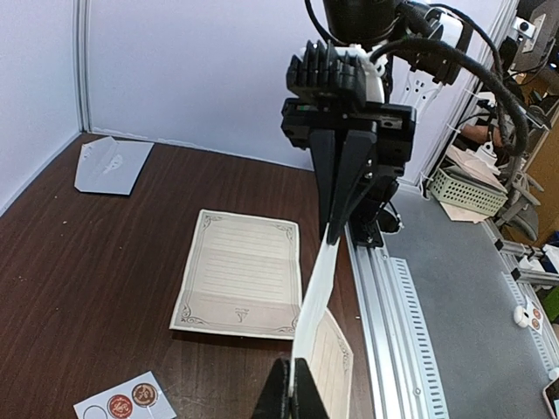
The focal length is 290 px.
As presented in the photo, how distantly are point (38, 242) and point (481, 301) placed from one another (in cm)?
88.1

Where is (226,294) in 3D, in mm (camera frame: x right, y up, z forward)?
(-91, -113, 425)

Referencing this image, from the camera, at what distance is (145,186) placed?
0.559m

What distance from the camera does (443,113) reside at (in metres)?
0.691

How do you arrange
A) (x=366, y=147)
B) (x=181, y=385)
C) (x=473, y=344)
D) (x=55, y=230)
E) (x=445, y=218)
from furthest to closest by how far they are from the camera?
(x=445, y=218), (x=473, y=344), (x=55, y=230), (x=181, y=385), (x=366, y=147)

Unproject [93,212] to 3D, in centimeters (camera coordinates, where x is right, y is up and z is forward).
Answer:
(-36.3, 1.2, 46.9)

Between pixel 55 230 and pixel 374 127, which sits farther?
pixel 55 230

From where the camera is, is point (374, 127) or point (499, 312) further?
point (499, 312)

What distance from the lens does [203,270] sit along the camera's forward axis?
44.5 centimetres

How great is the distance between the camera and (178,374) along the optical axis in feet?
1.037

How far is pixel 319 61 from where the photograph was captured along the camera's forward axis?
0.406 feet

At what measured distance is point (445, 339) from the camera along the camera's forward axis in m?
0.444

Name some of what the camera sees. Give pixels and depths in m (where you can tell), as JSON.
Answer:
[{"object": "envelope", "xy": [112, 165], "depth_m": 0.576}, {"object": "letter", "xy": [316, 292]}]

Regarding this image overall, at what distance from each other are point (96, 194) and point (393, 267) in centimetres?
61.1

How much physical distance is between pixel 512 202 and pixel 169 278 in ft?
7.004

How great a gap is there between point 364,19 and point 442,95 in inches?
24.82

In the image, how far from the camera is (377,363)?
38.9 centimetres

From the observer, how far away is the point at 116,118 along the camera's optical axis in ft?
2.274
